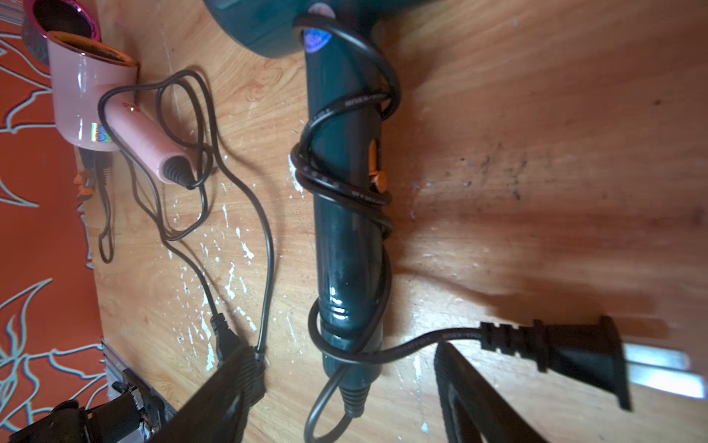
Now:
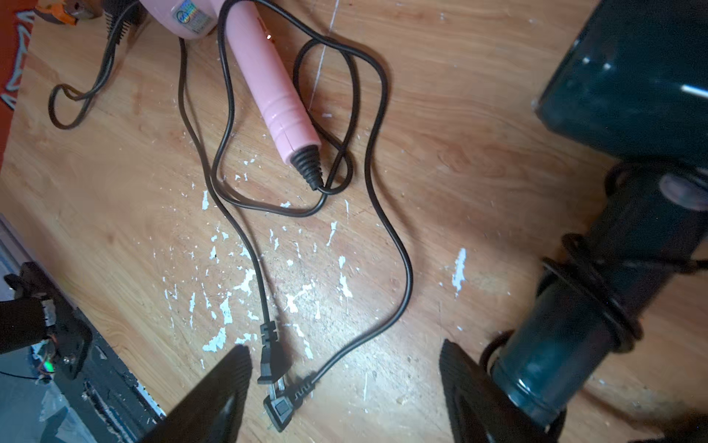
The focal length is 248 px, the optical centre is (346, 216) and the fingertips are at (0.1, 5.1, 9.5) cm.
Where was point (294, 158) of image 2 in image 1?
[165, 174]
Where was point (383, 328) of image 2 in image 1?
[275, 268]
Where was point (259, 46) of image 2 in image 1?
[125, 118]
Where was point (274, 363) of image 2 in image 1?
[224, 347]
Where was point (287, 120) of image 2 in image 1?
[150, 152]
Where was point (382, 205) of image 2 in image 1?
[232, 167]
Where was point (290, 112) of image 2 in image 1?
[149, 145]
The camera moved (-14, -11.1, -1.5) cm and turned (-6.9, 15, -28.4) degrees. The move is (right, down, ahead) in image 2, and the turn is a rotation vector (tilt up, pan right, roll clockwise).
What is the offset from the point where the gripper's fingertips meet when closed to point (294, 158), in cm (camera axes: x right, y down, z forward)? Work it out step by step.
In image 1: (165, 174)
Lens distortion: small
Without the rotation = (165, 174) rotated by (6.9, -15, 28.4) degrees = (96, -1)
Disparity in x = 96 − 294 = -198 px
Pixels from centre = 96 − 346 = -250 px
Depth = (focal length × move right − pixels from centre × move ahead) / disparity = (248 × (-14) − (-250) × (-1.5)) / (-198) = (-3472 − 375) / (-198) = -3847 / (-198) = 19.4 cm
Right of the camera ≈ -4.1 cm
Down from the camera ≈ -4.2 cm
From the fingertips = (right, down, depth) − fingertips = (-4.1, -4.2, 19.4) − (0.1, 5.1, 9.5) = (-4.2, -9.3, 9.9) cm
Would closing now pinch that exact spot? no
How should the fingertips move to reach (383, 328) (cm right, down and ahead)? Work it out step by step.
In image 1: (275, 268)
Lens distortion: small
Without the rotation = (275, 268) rotated by (6.9, -15, 28.4) degrees = (189, 182)
Disparity in x = 189 − 383 = -194 px
Pixels from centre = 189 − 346 = -157 px
Depth = (focal length × move right − pixels from centre × move ahead) / disparity = (248 × (-14) − (-157) × (-1.5)) / (-194) = (-3472 − 235.5) / (-194) = -3707.5 / (-194) = 19.1 cm
Right of the camera ≈ 2.9 cm
Down from the camera ≈ 8.1 cm
From the fingertips = (right, down, depth) − fingertips = (2.9, 8.1, 19.1) − (0.1, 5.1, 9.5) = (2.8, 3.0, 9.6) cm
Would closing now pinch that exact spot? no
